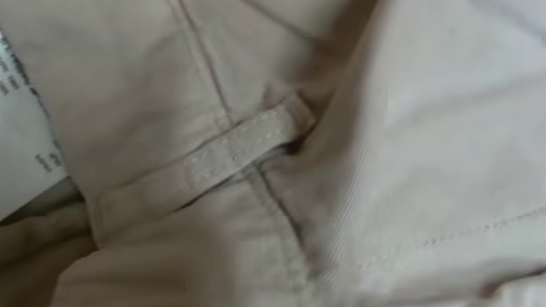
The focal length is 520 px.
Along the camera's viewing axis, point (21, 176) is 0.120 metres out.
The distance from the camera to point (131, 63) is 0.130 metres.
The camera sees point (423, 98) at a depth of 0.111 metres.
